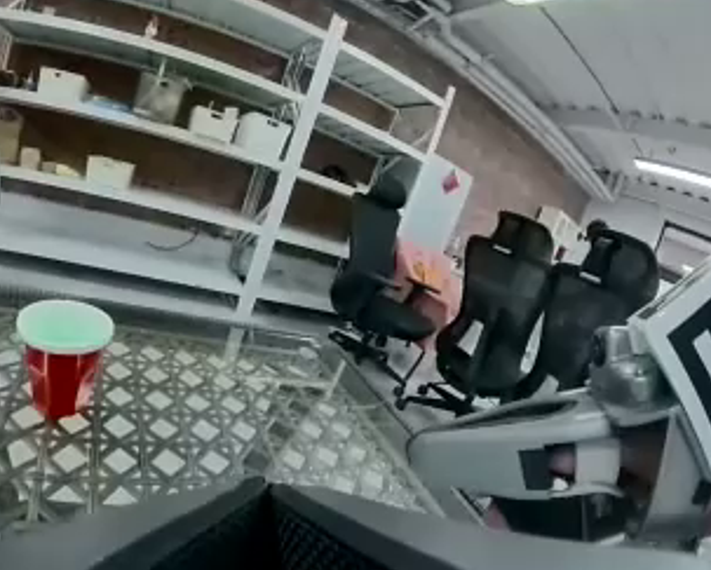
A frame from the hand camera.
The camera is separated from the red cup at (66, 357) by 0.19 m.
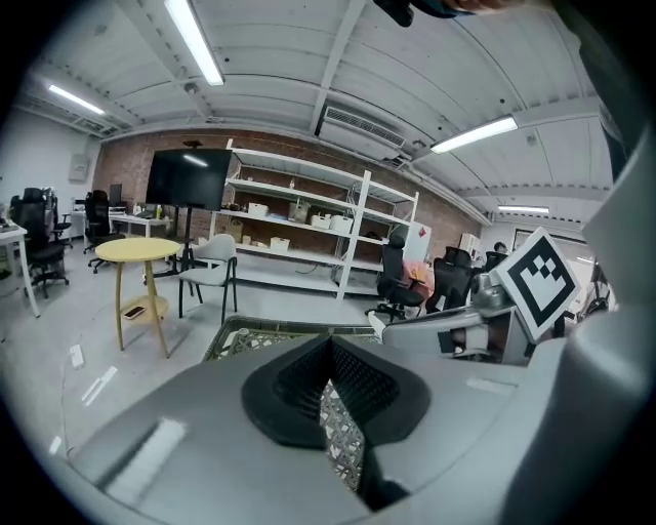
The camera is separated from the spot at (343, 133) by 2.02 m.
